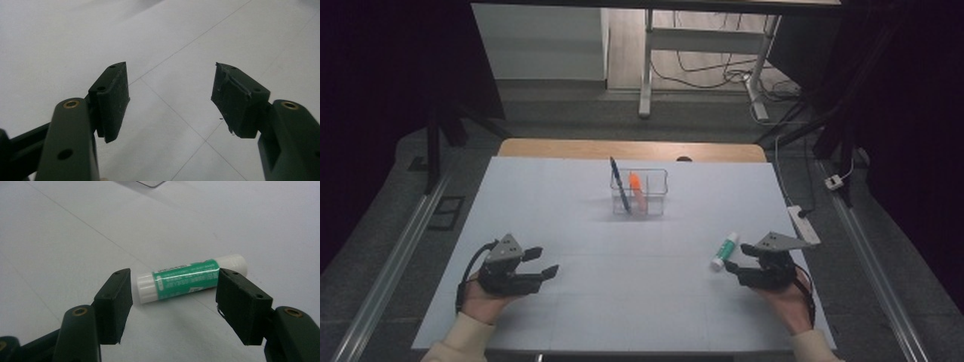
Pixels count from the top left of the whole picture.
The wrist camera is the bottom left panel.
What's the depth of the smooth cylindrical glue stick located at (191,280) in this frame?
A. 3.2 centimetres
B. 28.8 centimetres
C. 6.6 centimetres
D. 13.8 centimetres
D.

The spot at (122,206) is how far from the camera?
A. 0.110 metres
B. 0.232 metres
B.

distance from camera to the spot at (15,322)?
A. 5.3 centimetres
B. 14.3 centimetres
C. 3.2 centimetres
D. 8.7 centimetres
B.

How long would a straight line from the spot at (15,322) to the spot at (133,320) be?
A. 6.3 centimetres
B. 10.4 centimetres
B.

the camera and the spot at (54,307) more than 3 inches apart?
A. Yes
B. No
A.

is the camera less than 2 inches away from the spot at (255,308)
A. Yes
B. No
B.

